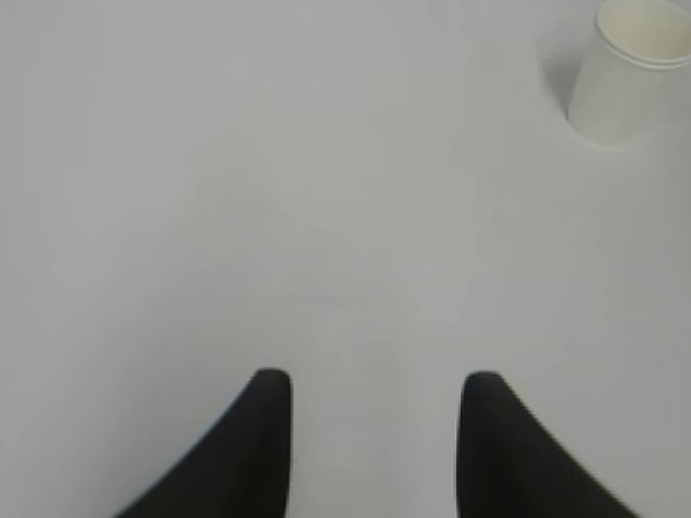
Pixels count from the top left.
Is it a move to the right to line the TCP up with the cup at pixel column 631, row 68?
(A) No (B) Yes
(B) Yes

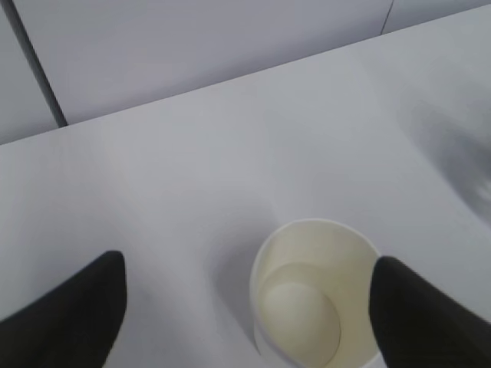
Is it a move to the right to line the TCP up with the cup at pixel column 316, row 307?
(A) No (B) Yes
(B) Yes

